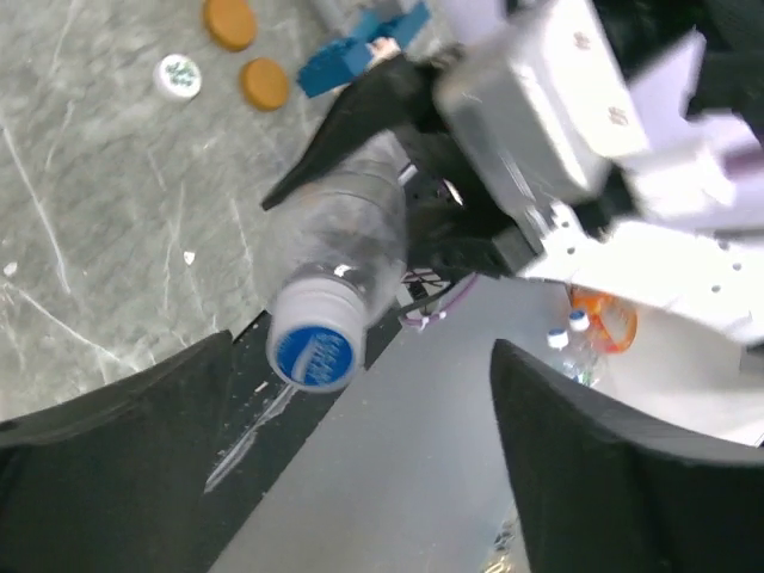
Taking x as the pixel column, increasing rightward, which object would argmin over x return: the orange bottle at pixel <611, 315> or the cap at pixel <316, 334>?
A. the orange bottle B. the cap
B

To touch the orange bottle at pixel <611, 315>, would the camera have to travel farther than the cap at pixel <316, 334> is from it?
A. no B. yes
B

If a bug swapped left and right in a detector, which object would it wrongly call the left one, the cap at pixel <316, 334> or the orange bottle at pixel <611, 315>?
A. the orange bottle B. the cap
A

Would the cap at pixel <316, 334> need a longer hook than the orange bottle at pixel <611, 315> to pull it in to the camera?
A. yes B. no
B

